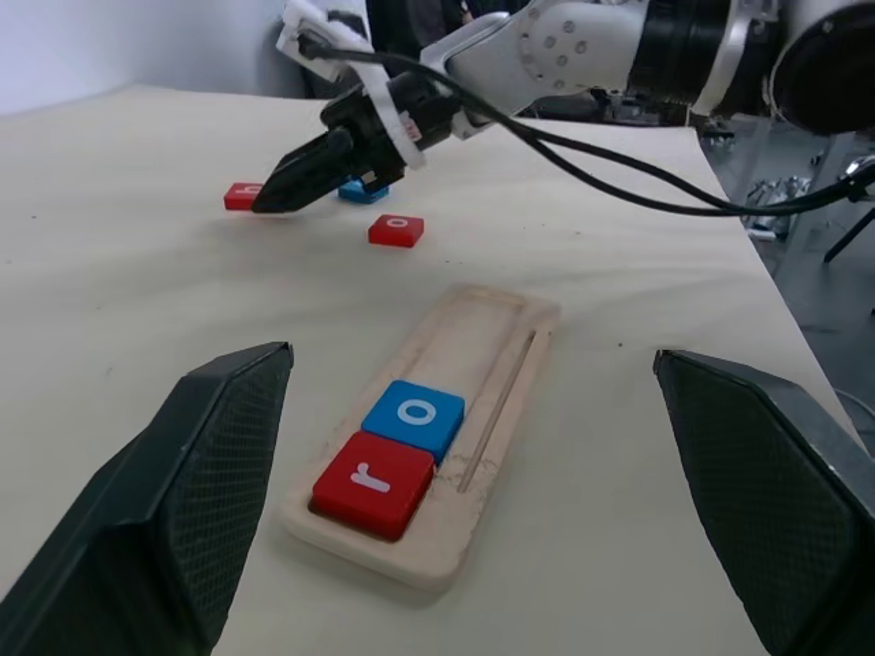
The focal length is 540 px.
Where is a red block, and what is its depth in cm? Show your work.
Pixel: (393, 231)
Opposite edges: (369, 228), (423, 233)
Apparent size = sqrt((423 - 369)^2 + (233 - 228)^2) = 54 px
Physical size ≈ 3.2 cm
Distance = focal length * physical size / apparent size = 540 * 3.2 / 54 = 32.0 cm
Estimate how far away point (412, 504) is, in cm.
15.2
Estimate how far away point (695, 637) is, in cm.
11.2
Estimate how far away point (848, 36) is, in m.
0.21
